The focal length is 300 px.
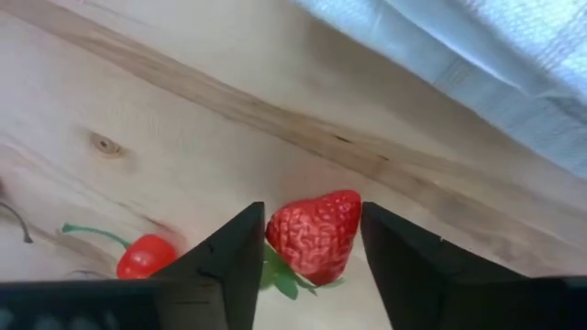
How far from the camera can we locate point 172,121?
0.12 metres

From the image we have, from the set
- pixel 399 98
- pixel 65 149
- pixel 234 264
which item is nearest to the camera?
pixel 234 264

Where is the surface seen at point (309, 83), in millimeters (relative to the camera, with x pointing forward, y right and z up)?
(104, 6, 28)

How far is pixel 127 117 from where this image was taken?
0.12 meters

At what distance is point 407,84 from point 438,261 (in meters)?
0.06

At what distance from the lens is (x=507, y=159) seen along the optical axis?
0.10 metres

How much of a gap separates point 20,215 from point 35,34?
0.329 ft

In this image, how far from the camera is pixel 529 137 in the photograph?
88 mm

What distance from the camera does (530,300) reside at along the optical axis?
0.04 meters

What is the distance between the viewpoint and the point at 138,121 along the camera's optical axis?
0.12 m

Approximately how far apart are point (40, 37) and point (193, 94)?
67mm

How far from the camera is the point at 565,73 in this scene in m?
0.07

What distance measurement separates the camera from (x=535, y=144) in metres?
0.09

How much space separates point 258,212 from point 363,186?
1.70 inches

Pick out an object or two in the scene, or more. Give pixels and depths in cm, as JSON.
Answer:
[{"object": "red cherry", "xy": [145, 259], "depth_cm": 12.9}, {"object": "red strawberry", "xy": [315, 233], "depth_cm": 9.6}, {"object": "white cloth", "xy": [477, 55], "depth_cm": 7.4}]

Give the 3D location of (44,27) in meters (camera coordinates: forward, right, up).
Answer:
(0.116, -0.097, 0.053)

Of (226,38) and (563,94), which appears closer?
(563,94)
